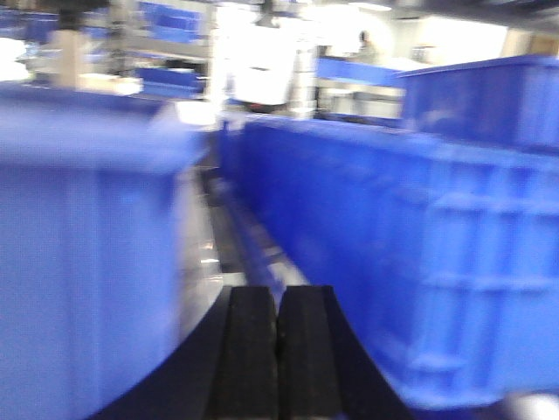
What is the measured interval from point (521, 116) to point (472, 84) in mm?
153

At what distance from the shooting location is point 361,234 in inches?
13.47

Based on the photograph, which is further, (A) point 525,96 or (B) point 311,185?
(A) point 525,96

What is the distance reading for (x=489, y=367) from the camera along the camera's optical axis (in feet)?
0.94

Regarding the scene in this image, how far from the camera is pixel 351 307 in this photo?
13.92 inches

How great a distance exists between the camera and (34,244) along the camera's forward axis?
204 mm

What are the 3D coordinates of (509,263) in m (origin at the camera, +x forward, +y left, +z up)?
(0.279, -0.154, -0.047)

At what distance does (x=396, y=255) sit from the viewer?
0.976 feet

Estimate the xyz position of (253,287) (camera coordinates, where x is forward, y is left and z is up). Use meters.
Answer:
(0.112, 0.004, -0.025)

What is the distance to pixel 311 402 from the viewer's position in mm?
74

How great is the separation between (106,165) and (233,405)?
0.15 meters

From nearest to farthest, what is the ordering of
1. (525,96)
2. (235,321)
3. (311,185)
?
1. (235,321)
2. (311,185)
3. (525,96)

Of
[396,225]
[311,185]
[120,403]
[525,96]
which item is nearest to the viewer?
[120,403]

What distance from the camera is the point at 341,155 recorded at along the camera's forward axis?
37.3 centimetres

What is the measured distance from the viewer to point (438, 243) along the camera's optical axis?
0.27m

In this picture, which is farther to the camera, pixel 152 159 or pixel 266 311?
pixel 152 159

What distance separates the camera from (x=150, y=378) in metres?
0.08

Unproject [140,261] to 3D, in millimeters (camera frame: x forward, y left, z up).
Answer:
(224, 67, -36)

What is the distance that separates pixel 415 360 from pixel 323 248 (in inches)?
5.86

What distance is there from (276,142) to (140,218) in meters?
0.36

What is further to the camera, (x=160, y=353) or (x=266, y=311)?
(x=160, y=353)

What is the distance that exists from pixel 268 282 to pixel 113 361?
0.26 m

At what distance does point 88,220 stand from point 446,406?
0.25 m
